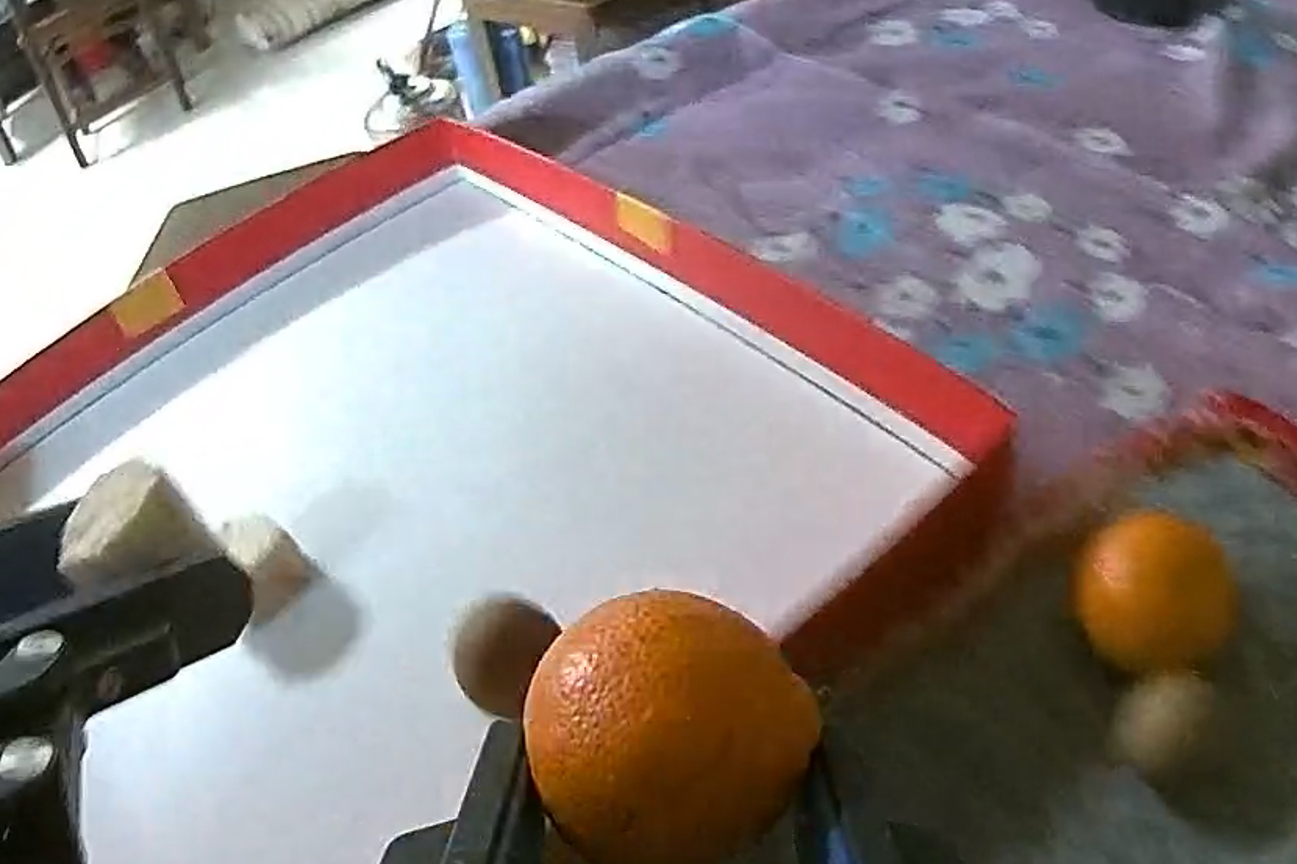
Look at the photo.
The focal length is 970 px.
Someone behind the camera has a finger on the brown fruit near (1168, 724). Should I tell them to slide it right or left to reach the orange near (668, 728)? -> left
Suppose we store range-from-camera for the brown fruit near (1168, 724) and the orange near (668, 728). Which gets the maximum of the two ranges, the orange near (668, 728) or the brown fruit near (1168, 724)? -> the brown fruit
If the camera may only move in a straight line, which of the brown fruit near (1168, 724) or the orange near (668, 728) is the longer trip to bump? -> the brown fruit
If I'm facing the camera, should I look to my right or left of the brown fruit near (1168, 724) to find the orange near (668, 728)? -> right
